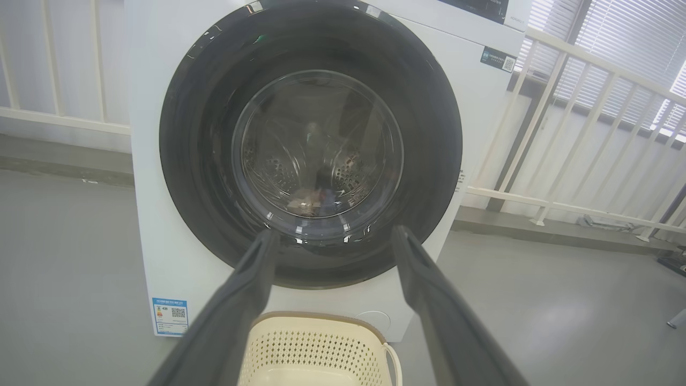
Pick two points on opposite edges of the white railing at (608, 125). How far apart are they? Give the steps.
Real span ≈ 91.9 cm
Edge pixels: (575, 213), (629, 71)
Apparent span = √((629 − 575)² + (213 − 71)²) = 152 px
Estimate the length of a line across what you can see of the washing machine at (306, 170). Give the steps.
Real span ≈ 60.2 cm
Edge pixels: (134, 170), (472, 170)
Apparent span = 472 − 134 = 338 px
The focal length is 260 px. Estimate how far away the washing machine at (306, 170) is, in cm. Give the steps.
Distance from the camera = focal length × real span ÷ apparent span = 260 × 60.2 ÷ 338 = 46.3 cm
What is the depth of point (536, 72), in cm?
142.6
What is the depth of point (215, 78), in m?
0.36
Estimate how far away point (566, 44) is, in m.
1.32
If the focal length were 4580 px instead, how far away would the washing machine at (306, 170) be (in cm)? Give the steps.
Distance from the camera = focal length × real span ÷ apparent span = 4580 × 60.2 ÷ 338 = 815.7 cm
